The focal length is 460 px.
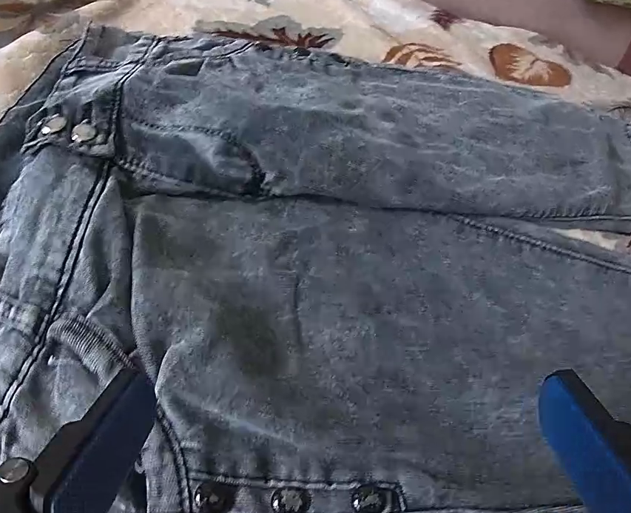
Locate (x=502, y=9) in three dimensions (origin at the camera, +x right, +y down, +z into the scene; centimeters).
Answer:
(27.7, -37.1, 56.9)

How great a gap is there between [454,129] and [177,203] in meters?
0.216

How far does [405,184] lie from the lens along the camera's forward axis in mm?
273

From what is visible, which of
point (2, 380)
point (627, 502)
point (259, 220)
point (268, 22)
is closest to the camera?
point (627, 502)

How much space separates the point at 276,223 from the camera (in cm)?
25.7

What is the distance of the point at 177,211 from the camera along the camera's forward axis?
24.6 centimetres

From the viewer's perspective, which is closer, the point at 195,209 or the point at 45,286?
the point at 45,286

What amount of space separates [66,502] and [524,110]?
1.354 ft

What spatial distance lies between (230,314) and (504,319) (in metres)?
0.150

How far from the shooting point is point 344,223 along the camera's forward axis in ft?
0.861

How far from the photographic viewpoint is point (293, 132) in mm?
252

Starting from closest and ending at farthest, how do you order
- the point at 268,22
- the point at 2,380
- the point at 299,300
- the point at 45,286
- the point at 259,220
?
the point at 2,380, the point at 45,286, the point at 299,300, the point at 259,220, the point at 268,22

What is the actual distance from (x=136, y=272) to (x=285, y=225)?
0.308 ft

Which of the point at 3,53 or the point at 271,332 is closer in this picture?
the point at 271,332

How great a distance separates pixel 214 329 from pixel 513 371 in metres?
0.154

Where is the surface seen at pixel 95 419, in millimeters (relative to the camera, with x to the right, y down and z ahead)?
(-48, 35, 85)

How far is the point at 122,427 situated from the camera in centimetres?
9.3

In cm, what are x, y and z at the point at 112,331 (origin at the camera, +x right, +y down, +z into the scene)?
(-8.5, 3.1, 17.6)

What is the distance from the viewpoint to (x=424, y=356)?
0.717 ft

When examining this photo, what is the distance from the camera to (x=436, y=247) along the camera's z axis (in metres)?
0.263

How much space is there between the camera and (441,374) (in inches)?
8.45

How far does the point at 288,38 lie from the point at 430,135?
186mm
